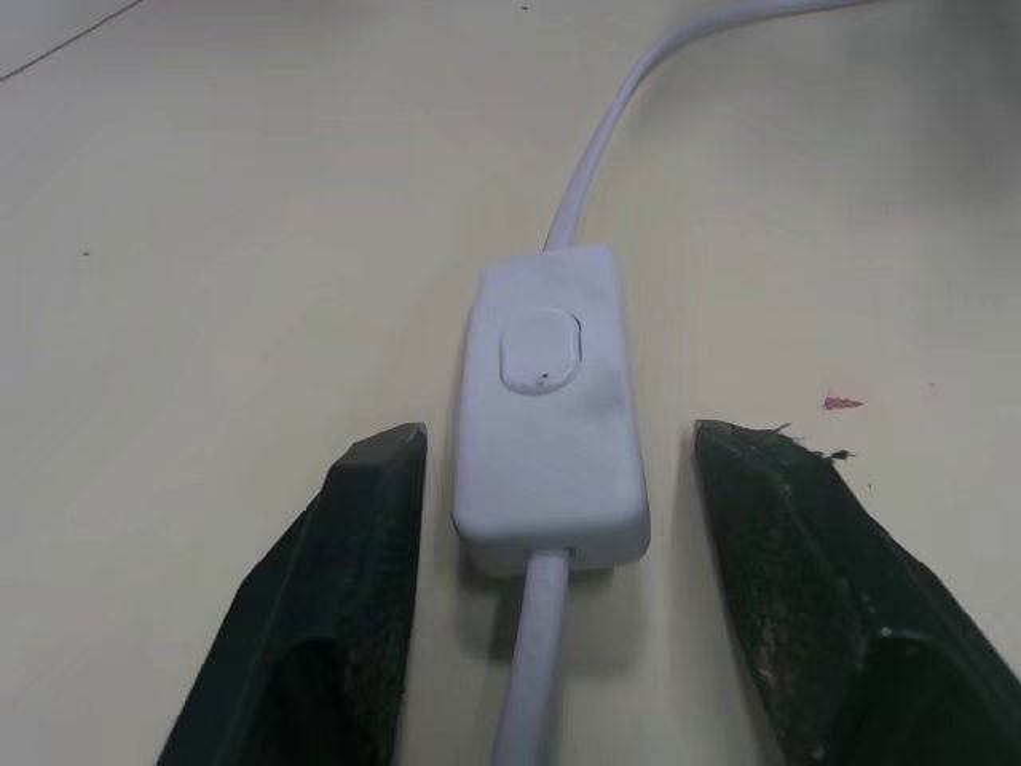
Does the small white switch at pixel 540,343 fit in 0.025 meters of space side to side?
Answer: Yes
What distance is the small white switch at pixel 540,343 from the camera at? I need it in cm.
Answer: 9.7 centimeters
